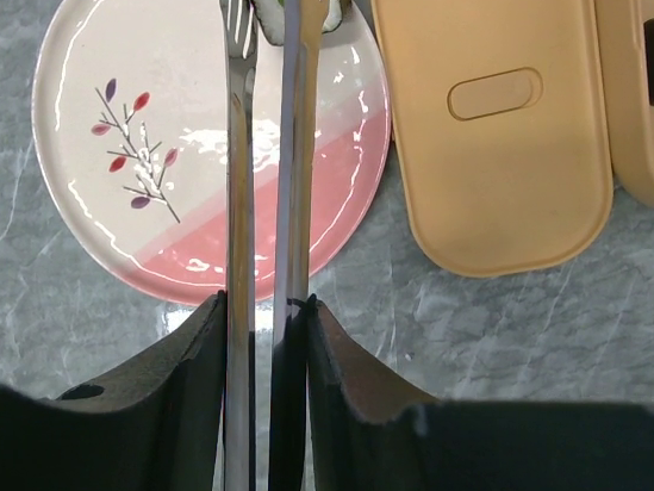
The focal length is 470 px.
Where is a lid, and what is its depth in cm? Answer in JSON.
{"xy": [489, 45], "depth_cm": 23.5}
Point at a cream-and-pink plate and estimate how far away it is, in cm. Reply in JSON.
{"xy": [129, 93], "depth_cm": 27.1}
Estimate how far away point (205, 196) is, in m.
0.275
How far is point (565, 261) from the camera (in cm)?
24.3
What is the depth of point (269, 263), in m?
0.274
